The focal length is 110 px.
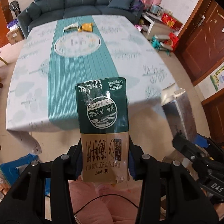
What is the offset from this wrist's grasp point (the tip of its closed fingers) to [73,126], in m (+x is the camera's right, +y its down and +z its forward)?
(-0.135, 0.026, 0.246)

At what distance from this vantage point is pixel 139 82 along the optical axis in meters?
0.331

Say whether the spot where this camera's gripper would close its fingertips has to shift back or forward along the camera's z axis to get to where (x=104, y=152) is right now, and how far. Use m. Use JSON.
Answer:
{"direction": "back", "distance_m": 0.036}

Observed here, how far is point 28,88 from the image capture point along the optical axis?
10.21 inches

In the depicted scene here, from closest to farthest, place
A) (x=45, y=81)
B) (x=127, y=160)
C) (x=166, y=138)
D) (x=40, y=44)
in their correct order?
1. (x=127, y=160)
2. (x=45, y=81)
3. (x=40, y=44)
4. (x=166, y=138)

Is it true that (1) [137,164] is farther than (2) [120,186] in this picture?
No

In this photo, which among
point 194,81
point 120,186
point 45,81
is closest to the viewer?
point 45,81

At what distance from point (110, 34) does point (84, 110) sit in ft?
1.647

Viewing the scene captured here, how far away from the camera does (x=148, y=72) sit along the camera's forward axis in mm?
358

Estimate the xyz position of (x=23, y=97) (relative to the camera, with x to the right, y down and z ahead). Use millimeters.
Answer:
(-281, -46, 246)

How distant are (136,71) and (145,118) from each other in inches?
30.39

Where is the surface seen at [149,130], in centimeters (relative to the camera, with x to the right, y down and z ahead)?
(38.0, 18.5, 101.1)

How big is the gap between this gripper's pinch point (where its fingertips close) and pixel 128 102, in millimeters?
192

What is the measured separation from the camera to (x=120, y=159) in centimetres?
9.5

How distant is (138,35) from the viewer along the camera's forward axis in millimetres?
467

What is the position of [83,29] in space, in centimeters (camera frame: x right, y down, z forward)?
(-13.9, -41.3, 40.2)

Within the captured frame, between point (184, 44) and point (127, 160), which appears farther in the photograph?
point (184, 44)

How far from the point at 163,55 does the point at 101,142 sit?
2058 mm

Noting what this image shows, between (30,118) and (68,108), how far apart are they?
0.120 meters

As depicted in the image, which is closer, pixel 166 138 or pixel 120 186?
pixel 120 186

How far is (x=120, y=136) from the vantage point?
9.6 centimetres

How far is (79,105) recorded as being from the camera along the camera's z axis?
9.7 cm

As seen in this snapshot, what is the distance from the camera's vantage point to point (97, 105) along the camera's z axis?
3.85 inches

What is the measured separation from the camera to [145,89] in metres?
0.326

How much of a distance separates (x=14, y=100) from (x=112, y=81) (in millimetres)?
345

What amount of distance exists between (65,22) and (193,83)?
2.029 meters

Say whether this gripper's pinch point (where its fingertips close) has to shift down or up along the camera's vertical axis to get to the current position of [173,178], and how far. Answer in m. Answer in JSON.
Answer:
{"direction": "down", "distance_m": 0.018}
